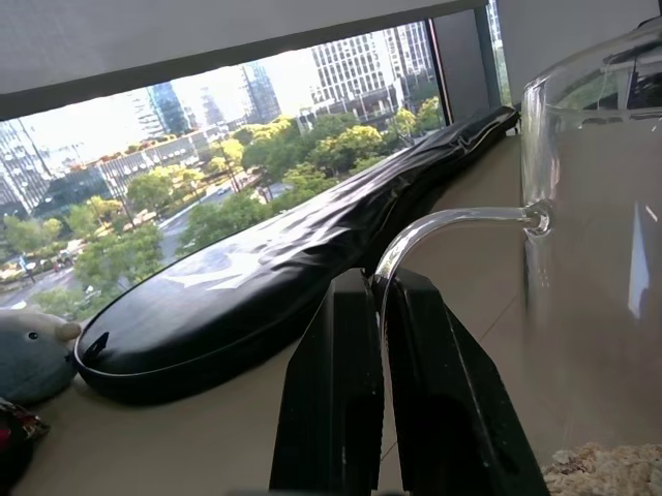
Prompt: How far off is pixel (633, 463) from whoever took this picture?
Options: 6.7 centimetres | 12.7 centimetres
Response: 12.7 centimetres

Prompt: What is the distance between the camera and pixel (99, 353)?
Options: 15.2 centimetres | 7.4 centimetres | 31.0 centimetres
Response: 31.0 centimetres

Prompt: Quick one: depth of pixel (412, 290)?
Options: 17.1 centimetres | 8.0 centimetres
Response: 8.0 centimetres

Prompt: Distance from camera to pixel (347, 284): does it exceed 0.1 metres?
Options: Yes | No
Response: No

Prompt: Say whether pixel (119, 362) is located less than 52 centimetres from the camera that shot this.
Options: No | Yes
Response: Yes

